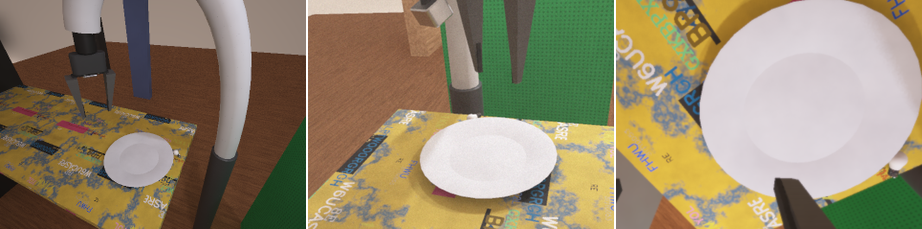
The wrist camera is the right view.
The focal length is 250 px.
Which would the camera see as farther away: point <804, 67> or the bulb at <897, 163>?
The bulb at <897, 163>.

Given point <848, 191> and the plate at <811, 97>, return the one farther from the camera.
Point <848, 191>.

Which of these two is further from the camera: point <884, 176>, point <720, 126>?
Point <884, 176>.

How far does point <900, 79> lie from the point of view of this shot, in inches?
12.1 inches.

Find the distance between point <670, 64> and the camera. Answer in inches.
11.1 inches.

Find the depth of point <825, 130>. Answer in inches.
13.1 inches.

